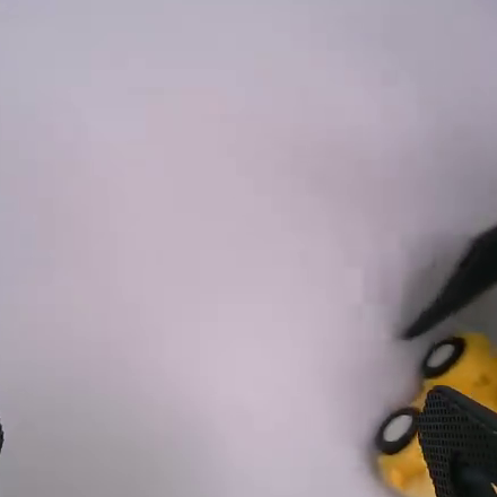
What lateral correction lines the TCP up with the wheeled taxi near x=488, y=378? Answer in centimeters. Right 14.0 cm.
Along the tool's pointing axis, how far past the tip is the wheeled taxi near x=488, y=378? Answer in centimeters. About 10.0 cm.
